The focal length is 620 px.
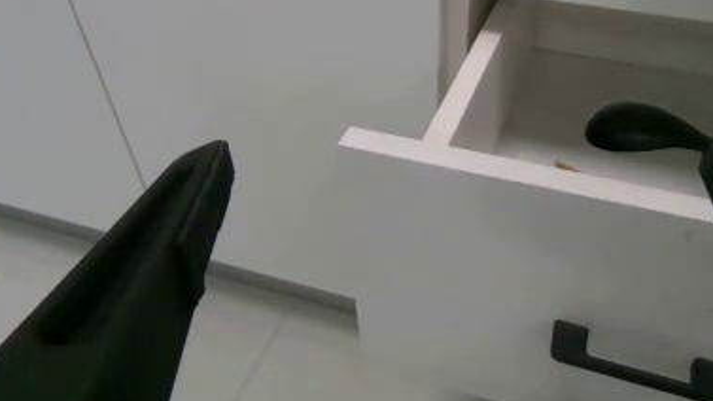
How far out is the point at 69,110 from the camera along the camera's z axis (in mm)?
734

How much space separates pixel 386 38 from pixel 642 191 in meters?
0.283

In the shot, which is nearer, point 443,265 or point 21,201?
point 443,265

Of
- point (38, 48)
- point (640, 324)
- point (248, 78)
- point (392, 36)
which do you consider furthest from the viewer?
point (38, 48)

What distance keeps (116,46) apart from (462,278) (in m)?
0.453

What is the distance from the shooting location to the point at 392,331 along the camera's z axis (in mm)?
432

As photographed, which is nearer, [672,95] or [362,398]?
[672,95]

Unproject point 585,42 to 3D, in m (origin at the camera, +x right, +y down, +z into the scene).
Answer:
(0.248, -0.172, 0.652)

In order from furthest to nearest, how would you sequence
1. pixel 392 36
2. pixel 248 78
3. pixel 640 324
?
1. pixel 248 78
2. pixel 392 36
3. pixel 640 324

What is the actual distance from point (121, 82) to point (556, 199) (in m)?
0.515

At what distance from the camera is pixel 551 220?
1.035 ft

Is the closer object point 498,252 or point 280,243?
point 498,252

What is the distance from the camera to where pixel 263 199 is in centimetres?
70.4

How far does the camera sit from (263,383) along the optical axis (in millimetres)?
786

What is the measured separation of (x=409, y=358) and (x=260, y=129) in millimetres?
298

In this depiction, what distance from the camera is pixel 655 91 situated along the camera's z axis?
0.615 metres

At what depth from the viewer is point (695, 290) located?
0.307m

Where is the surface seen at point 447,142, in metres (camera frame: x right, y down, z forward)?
(0.058, -0.037, 0.397)

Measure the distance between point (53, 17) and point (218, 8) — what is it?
0.198 metres

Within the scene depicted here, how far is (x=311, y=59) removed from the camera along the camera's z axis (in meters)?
0.561

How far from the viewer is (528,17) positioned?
580 millimetres

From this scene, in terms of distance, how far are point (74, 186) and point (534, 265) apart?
2.185 feet

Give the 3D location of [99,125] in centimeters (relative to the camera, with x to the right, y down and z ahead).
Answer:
(-28.6, -8.4, 73.2)
